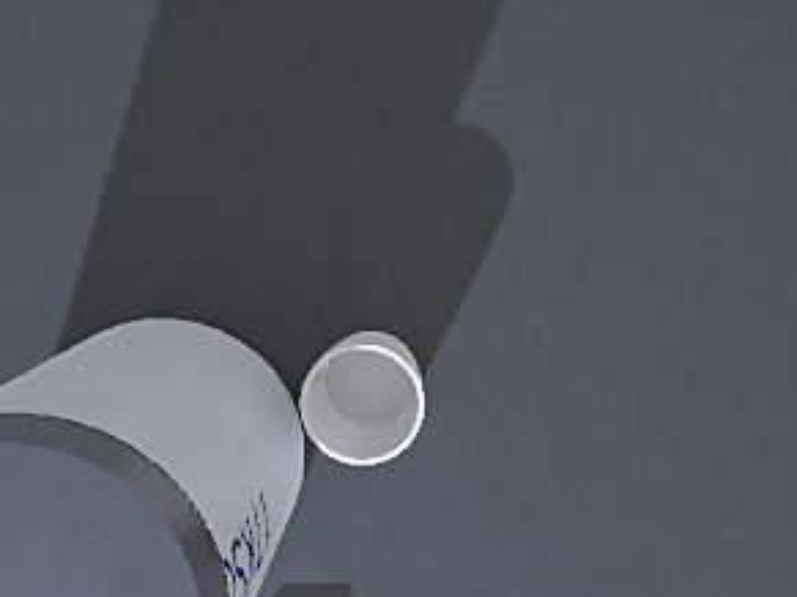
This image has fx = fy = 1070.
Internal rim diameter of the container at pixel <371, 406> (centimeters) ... 3cm
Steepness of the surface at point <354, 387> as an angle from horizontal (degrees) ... 0 deg
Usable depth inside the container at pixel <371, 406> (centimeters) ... 3cm
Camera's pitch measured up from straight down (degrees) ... 9 deg
